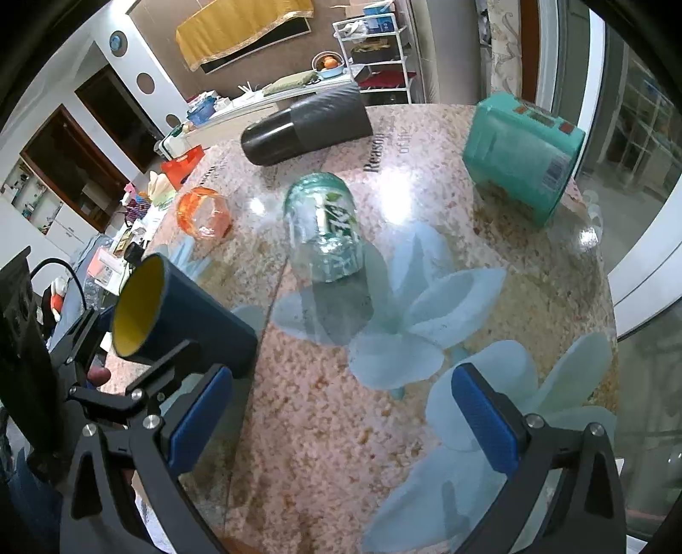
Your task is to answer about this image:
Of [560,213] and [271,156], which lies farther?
[271,156]

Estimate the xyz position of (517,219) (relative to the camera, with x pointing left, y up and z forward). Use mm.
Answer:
(-169, 69, 207)

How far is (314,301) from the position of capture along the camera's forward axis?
23.0cm

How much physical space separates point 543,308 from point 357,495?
20.7 cm

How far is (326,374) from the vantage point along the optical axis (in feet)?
0.651

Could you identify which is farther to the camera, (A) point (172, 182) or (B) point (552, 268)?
(A) point (172, 182)

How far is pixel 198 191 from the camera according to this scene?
0.890ft

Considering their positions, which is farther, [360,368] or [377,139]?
[377,139]

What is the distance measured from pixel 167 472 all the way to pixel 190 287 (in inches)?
5.11

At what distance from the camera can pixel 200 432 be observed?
0.247 feet

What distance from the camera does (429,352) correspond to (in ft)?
0.603

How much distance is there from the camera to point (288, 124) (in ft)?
0.923

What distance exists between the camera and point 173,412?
0.070 meters

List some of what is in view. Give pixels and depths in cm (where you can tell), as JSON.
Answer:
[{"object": "orange glass cup", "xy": [204, 212]}, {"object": "dark tumbler", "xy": [307, 124], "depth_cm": 28.0}, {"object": "green glass jar", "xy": [325, 230]}, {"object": "teal canister", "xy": [524, 157], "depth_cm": 14.6}, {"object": "marble table", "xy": [298, 426], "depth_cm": 18.5}]

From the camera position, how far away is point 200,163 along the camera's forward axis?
456mm

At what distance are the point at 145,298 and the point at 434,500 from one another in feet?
0.865

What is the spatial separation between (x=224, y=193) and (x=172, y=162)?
618mm

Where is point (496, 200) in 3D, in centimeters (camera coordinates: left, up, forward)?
(-15.5, 9.1, 22.2)
